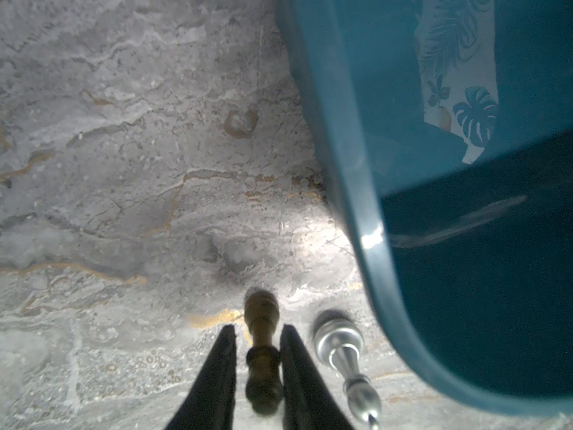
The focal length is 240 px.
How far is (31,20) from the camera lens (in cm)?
7.4

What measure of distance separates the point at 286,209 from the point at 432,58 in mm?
80

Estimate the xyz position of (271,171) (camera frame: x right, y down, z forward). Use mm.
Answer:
(-7, -18, 104)

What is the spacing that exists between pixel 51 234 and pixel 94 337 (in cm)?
5.3

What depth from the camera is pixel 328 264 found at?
0.12 m

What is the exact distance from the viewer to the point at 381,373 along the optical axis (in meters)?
0.15

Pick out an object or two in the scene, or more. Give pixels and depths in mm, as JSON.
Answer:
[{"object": "brown pawn", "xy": [261, 349], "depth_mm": 92}, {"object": "silver pawn", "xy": [338, 335], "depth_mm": 123}]

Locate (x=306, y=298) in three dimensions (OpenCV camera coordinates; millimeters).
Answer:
(9, 39, 125)

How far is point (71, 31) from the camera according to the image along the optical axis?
0.254 feet

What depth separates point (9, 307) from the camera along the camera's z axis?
0.337 ft

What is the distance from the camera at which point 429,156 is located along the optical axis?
11.0 cm

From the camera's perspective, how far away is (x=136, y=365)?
12.2 cm

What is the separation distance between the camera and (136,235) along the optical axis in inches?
4.05

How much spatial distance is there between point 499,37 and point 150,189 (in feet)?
0.50

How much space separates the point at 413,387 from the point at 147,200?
0.17m

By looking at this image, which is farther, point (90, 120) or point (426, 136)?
point (426, 136)

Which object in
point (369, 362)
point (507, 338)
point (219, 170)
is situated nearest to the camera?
point (507, 338)

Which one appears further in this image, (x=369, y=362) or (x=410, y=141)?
(x=369, y=362)
